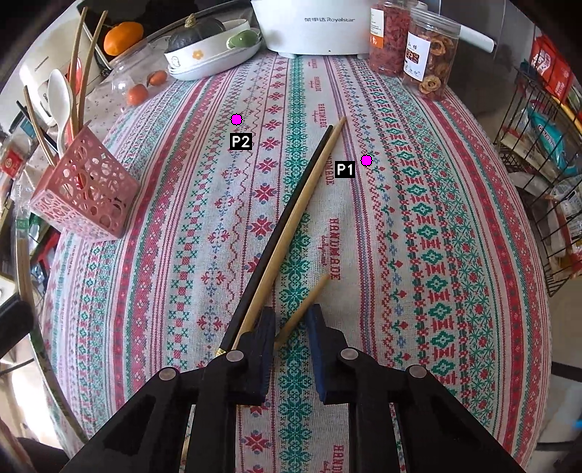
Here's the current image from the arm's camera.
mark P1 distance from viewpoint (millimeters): 158
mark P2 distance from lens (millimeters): 199
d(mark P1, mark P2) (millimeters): 141
